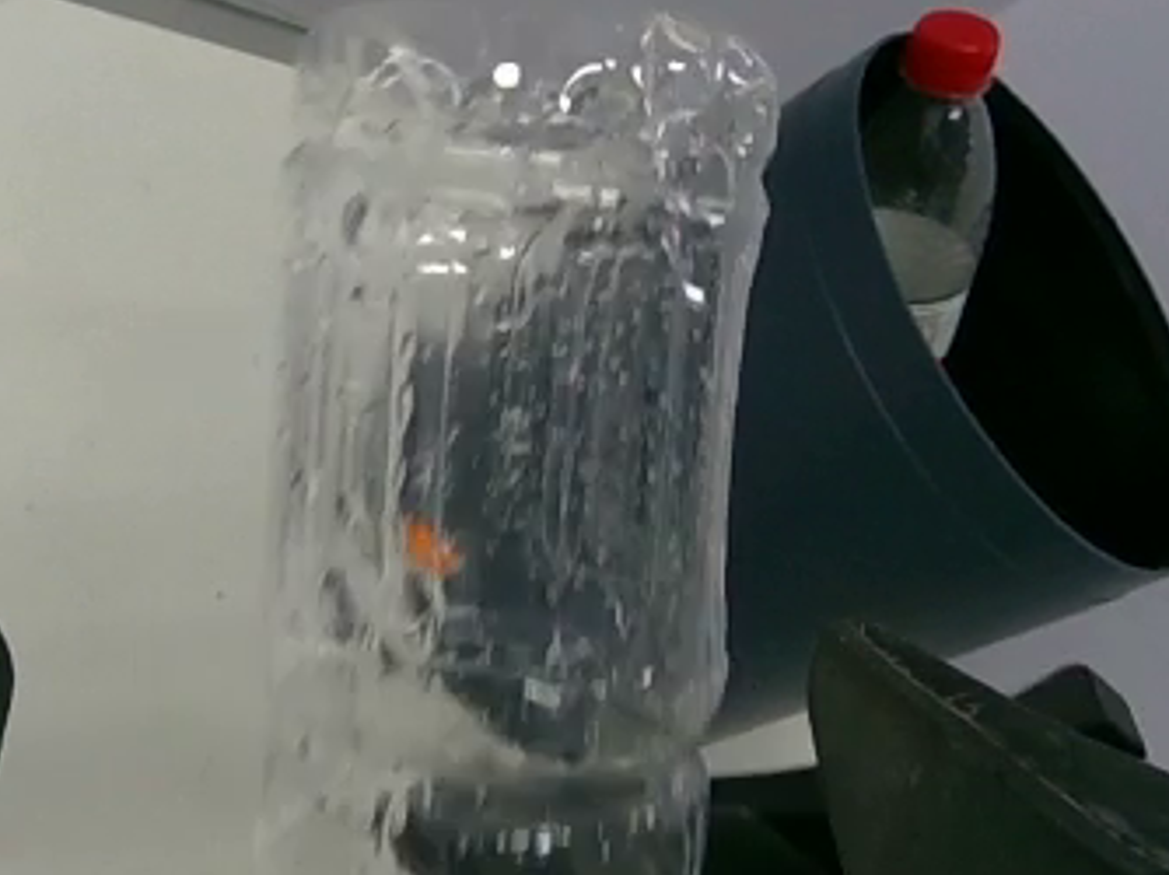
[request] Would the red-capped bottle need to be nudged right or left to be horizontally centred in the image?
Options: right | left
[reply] left
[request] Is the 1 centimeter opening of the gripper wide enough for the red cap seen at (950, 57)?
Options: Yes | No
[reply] No
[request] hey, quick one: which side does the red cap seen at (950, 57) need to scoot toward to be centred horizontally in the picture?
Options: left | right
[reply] left
